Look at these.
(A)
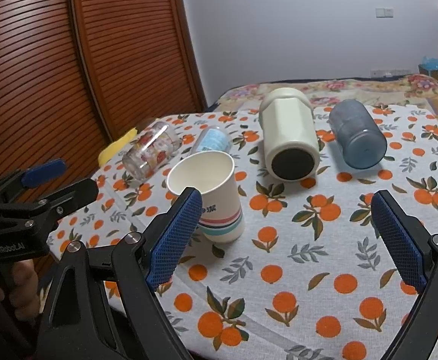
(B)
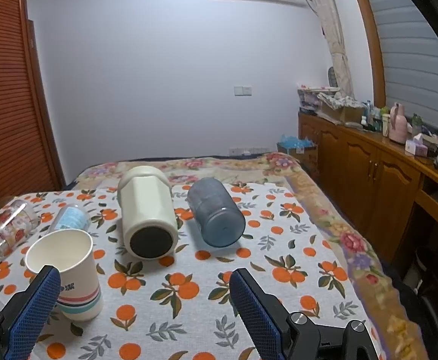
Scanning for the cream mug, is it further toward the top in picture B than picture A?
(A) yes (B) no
(B) no

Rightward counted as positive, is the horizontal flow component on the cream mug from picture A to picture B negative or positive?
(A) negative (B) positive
(A) negative

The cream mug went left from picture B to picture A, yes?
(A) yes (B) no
(B) no

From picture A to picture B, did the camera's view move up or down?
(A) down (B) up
(B) up

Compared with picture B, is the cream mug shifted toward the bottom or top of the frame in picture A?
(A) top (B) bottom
(A) top

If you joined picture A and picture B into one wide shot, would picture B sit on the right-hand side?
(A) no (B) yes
(B) yes

